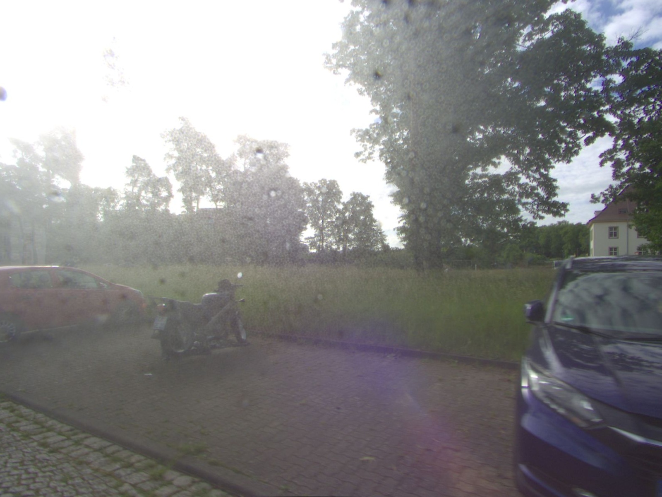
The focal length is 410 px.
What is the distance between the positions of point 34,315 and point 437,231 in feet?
57.4

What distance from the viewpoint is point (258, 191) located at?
63689 mm

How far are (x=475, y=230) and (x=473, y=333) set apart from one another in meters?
22.3

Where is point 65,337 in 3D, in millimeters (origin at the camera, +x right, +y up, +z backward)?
(-5558, -1792, -8149)

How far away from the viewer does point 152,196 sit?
244ft

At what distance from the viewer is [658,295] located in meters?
3.14

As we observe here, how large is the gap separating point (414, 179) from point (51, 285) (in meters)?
17.1

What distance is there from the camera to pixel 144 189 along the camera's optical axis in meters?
76.6

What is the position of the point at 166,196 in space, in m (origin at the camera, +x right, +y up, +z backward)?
(-31.56, 9.65, -76.27)

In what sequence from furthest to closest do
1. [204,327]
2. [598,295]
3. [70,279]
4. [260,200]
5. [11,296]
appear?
[260,200] → [70,279] → [11,296] → [204,327] → [598,295]

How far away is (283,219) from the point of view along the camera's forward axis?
188ft

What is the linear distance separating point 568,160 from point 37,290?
29484 mm

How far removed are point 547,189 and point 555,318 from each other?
1005 inches

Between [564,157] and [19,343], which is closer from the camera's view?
[19,343]

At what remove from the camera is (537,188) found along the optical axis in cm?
2625

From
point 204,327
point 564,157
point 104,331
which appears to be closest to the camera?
point 204,327

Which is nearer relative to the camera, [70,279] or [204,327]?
[204,327]

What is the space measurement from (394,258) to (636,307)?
7349cm

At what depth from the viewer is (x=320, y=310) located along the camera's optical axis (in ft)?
27.9

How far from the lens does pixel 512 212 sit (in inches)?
1185

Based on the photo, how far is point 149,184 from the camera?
7515 cm

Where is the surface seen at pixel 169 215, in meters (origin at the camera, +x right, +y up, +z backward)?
(-29.93, 5.90, -73.47)

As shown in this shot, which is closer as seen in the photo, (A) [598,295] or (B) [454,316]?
(A) [598,295]
